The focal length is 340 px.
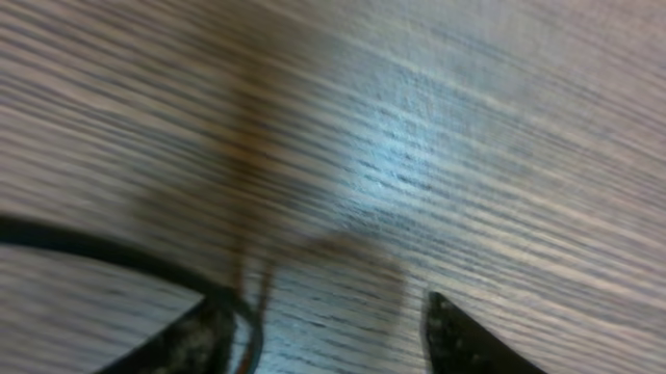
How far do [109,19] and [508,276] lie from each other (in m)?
0.144

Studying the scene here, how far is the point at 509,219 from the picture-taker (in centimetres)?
11.2

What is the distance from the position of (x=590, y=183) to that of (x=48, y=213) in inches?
6.68

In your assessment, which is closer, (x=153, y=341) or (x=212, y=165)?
(x=153, y=341)

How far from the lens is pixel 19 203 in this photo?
0.093 metres

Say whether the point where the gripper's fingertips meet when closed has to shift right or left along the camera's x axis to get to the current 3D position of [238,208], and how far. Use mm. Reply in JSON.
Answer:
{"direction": "left", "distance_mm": 28}

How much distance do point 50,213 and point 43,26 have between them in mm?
50

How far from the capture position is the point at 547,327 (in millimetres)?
121

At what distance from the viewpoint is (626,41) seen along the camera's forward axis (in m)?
0.108

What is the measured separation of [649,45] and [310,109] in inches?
4.41

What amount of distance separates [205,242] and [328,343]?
0.052 m

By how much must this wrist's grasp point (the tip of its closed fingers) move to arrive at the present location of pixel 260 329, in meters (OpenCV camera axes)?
(-0.023, 0.012, 0.013)

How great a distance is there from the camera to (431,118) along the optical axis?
0.104 m

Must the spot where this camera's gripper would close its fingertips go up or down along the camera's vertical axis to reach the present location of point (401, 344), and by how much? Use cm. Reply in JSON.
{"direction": "down", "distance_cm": 2.0}

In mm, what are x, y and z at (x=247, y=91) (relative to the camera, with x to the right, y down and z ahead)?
(-25, -27, 96)

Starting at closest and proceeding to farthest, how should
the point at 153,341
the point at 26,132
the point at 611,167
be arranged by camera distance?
1. the point at 153,341
2. the point at 26,132
3. the point at 611,167

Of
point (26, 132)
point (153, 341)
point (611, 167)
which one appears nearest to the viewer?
point (153, 341)

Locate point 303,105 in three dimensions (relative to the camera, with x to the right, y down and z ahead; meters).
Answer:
(-0.009, -0.024, 0.099)

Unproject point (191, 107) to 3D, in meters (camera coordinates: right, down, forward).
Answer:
(-0.040, -0.023, 0.095)

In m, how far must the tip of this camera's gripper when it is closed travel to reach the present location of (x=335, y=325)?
0.019

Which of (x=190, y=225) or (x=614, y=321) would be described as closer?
(x=190, y=225)

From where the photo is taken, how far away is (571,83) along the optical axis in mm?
108

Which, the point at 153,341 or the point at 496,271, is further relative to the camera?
the point at 496,271

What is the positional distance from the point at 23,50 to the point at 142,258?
0.063 meters

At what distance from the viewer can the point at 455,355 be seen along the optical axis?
7.3 centimetres

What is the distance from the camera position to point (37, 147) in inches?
3.61

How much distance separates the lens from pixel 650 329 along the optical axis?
0.416ft
